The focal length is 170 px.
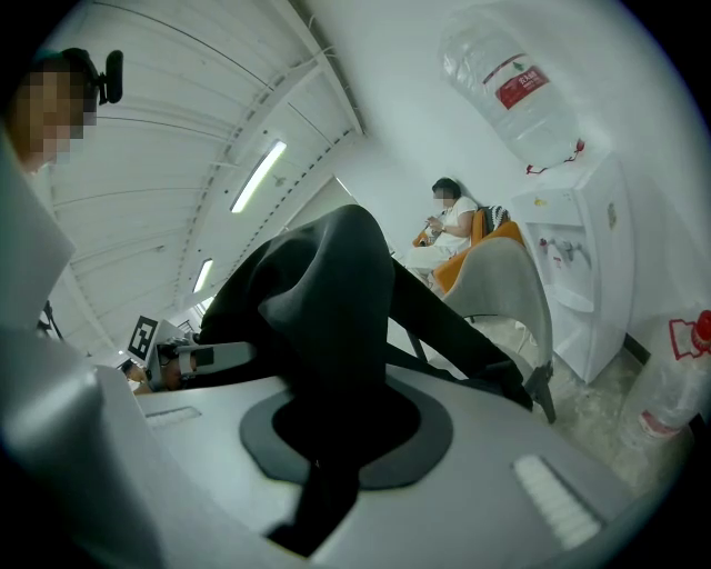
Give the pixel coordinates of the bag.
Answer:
(332, 311)

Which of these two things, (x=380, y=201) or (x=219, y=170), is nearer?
(x=219, y=170)

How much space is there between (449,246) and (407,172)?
6.220 ft

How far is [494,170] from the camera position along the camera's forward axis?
72.7 cm

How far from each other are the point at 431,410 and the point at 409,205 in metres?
3.244

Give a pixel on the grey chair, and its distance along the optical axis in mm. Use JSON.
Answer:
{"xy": [507, 288], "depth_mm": 424}

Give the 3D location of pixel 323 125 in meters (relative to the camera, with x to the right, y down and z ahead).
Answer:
(-0.451, -2.436, 2.093)

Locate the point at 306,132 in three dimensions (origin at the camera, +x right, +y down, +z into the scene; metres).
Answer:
(-0.700, -2.218, 2.030)

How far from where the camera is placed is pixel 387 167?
271.4 centimetres

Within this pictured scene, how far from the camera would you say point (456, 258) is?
1047 millimetres

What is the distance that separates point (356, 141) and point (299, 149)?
3.696ft

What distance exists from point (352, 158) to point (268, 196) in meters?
1.796

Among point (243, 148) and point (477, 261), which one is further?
point (243, 148)

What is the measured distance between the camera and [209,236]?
243.4cm

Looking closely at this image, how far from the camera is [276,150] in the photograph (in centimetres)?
159.3

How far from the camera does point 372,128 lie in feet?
7.116

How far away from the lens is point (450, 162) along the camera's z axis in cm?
114.0

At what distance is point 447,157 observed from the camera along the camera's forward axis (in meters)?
1.124

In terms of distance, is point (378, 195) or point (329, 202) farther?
point (329, 202)
